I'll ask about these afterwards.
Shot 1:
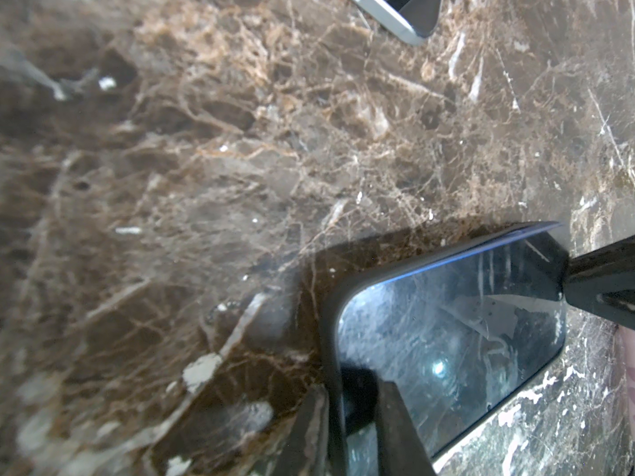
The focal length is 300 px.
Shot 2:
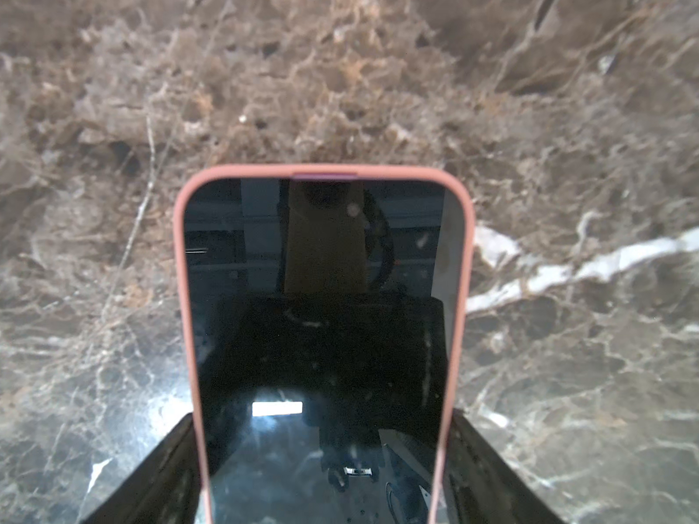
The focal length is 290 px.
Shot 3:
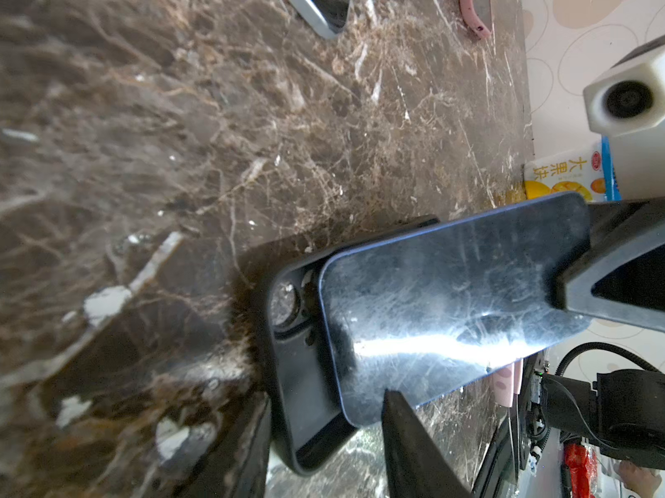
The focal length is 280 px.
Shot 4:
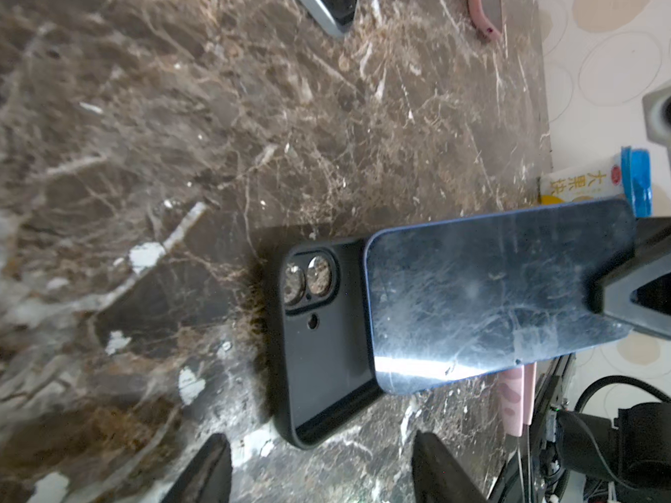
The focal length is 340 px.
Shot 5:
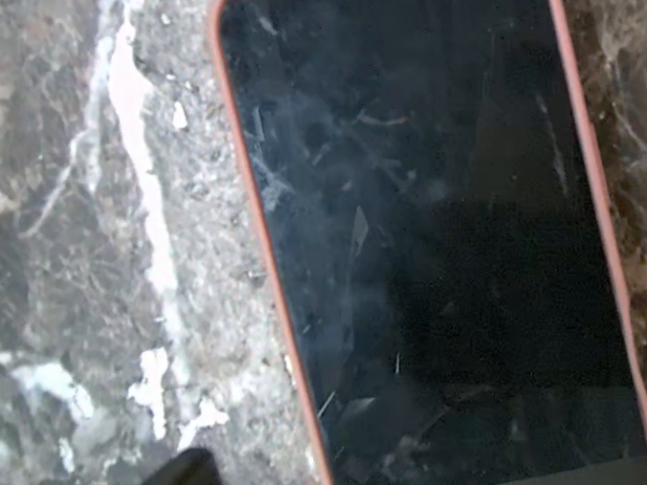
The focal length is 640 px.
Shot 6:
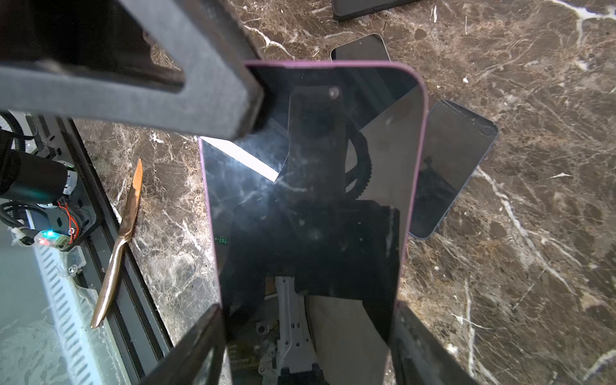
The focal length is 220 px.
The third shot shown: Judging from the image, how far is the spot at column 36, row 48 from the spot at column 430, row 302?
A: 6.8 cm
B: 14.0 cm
B

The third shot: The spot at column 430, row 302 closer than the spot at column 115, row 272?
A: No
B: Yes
A

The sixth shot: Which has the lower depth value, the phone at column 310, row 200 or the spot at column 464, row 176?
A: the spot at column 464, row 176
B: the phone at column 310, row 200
B

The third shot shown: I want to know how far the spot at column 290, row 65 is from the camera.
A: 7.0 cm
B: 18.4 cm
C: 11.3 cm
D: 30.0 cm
C

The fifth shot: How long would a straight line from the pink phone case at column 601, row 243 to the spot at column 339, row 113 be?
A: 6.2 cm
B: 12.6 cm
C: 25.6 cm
A

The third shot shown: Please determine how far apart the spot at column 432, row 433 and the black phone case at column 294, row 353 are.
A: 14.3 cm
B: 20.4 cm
A

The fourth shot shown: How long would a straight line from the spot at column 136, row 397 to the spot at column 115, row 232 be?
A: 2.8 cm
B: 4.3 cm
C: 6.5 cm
B

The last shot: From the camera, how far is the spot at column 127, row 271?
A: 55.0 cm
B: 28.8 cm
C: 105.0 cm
B

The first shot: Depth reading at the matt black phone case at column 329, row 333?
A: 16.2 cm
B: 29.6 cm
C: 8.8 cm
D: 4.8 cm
C

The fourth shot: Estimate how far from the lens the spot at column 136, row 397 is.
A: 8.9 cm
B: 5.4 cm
A

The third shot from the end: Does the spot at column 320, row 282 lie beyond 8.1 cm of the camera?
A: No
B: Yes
B

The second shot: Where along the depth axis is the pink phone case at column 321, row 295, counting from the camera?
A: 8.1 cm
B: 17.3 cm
A

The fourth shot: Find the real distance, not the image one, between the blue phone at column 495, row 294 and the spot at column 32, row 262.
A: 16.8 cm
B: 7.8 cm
A

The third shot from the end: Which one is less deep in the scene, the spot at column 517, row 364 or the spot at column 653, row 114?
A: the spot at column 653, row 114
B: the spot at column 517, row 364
B

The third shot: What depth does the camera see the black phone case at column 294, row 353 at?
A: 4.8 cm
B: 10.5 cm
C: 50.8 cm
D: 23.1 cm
B

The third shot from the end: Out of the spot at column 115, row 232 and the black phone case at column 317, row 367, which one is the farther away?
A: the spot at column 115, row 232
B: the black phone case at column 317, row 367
B

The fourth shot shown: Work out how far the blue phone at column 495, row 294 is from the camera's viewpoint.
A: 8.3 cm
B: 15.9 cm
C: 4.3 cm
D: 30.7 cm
B

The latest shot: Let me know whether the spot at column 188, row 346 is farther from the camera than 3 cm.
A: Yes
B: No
A

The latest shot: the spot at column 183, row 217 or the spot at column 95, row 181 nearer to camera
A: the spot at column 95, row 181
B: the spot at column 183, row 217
B

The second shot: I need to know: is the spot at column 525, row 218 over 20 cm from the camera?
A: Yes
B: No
B

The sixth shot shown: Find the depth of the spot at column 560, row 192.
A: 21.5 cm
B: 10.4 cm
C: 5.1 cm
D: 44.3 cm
A

